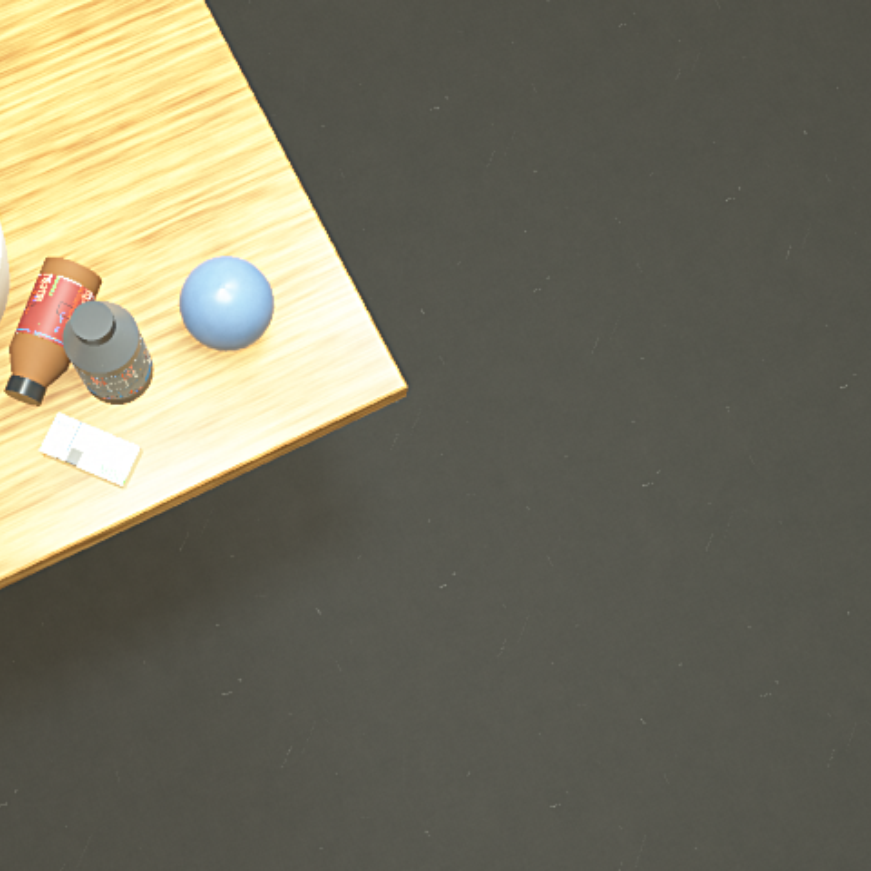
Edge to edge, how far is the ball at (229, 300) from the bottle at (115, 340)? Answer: 3.3 cm
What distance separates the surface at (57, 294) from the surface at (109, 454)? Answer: 13.0 cm
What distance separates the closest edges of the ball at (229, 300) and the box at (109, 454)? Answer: 9.3 cm
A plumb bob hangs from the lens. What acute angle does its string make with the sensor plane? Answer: 75 deg
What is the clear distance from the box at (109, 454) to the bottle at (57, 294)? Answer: 1.4 cm
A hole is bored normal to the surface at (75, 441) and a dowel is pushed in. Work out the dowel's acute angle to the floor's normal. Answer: 0 deg
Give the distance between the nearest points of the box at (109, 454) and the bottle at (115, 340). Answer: 2.4 cm
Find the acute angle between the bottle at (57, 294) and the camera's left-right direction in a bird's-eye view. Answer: 73 deg
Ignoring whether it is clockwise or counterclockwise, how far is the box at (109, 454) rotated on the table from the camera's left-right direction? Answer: 22 deg
